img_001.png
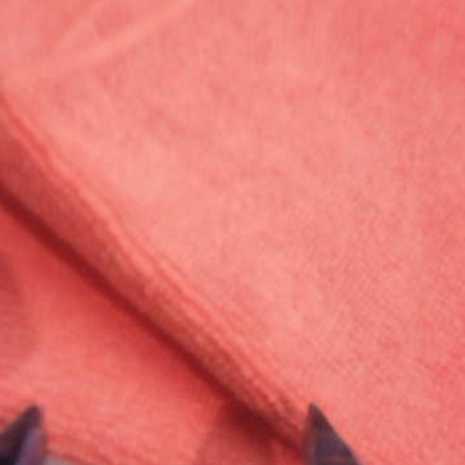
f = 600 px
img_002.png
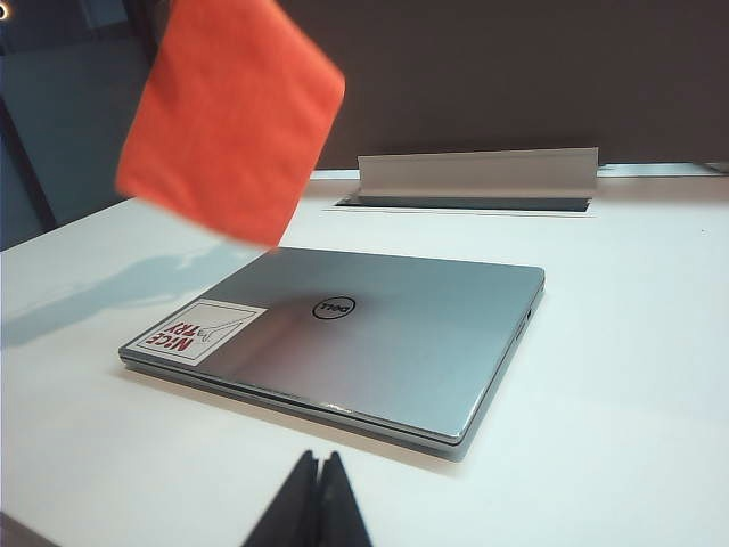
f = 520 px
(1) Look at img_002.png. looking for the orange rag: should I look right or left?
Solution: left
